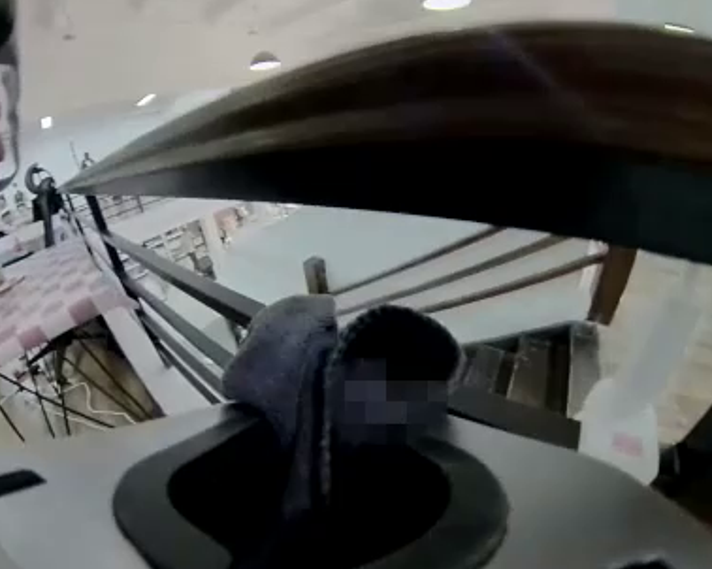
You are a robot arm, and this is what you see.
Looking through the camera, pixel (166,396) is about 41.2 inches away.
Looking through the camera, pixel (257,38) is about 169.3 inches away.
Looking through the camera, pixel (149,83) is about 133.1 inches away.
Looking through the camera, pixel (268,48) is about 179.7 inches away.
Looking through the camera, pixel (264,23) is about 157.6 inches away.
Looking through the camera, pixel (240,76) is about 176.8 inches away.
